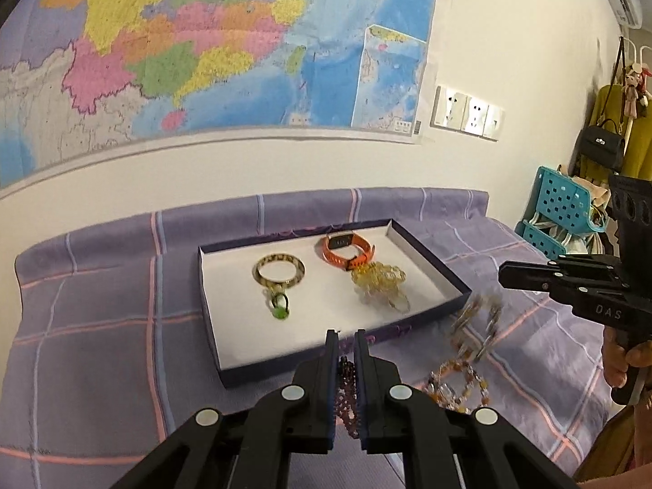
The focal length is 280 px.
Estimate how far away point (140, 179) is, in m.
0.310
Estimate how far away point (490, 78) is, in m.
0.459
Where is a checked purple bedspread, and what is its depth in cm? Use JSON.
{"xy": [126, 269], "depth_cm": 29.0}
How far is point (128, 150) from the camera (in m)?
0.277
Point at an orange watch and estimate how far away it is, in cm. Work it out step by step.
Location: (332, 243)
Opposite edges: (323, 256), (375, 247)
Apparent size = √((375 - 323)² + (256 - 247)²) = 53 px
Physical size ≈ 7.5 cm
Depth = focal length · physical size / apparent size = 280 · 7.5 / 53 = 39.6 cm
